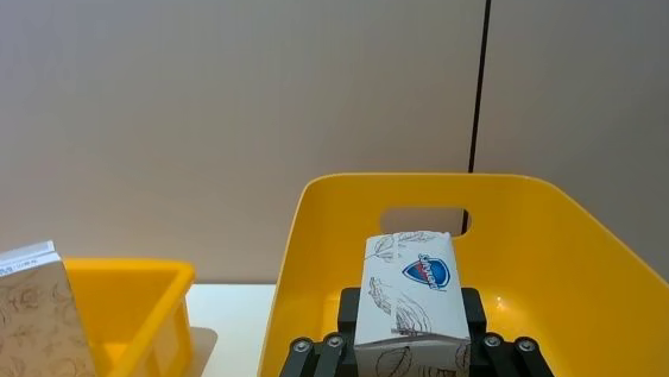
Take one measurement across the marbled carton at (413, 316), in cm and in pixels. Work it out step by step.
Real size ~ 3.5 cm
Endpoints: (356, 317), (464, 316)
Size in the image = sqrt((464 - 356)**2 + (317 - 316)**2) = 108 px
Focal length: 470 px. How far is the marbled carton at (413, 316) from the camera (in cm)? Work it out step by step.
Distance = focal length * real size / size in the image = 470 * 3.5 / 108 = 15.2 cm
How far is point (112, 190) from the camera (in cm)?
40.2
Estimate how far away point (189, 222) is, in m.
0.418
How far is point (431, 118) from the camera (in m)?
0.386
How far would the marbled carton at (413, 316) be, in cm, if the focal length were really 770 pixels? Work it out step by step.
Distance = focal length * real size / size in the image = 770 * 3.5 / 108 = 25.0 cm
